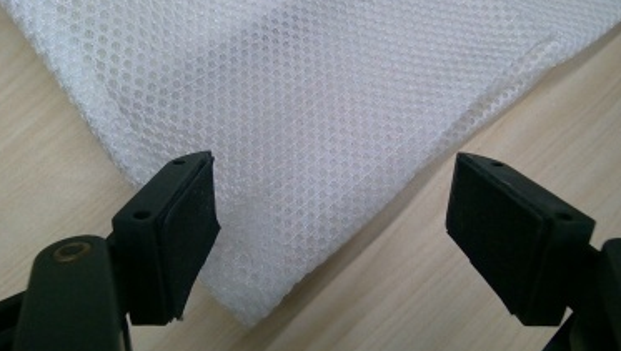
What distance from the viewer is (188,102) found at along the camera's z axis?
0.465 feet

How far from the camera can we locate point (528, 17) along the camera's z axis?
16.4 cm

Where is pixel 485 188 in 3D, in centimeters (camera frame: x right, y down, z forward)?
(4.2, 0.3, 8.7)

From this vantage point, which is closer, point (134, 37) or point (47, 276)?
point (47, 276)

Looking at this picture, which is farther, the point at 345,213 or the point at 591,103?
the point at 591,103

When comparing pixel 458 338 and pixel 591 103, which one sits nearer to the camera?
pixel 458 338

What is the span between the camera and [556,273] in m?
0.071

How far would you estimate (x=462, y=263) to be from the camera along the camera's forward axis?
14.4 centimetres

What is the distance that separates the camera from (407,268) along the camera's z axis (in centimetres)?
14.2

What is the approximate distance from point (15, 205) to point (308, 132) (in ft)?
0.369

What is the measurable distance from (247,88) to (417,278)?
0.101m

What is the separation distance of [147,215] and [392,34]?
128 millimetres

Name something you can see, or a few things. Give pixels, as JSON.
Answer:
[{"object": "white mesh cloth", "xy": [322, 102]}]

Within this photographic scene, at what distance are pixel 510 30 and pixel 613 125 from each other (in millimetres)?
64

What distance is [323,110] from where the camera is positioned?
0.481ft

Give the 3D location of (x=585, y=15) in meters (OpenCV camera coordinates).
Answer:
(0.129, -0.075, 0.169)

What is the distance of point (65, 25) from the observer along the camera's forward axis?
0.139 meters

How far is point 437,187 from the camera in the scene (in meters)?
0.149
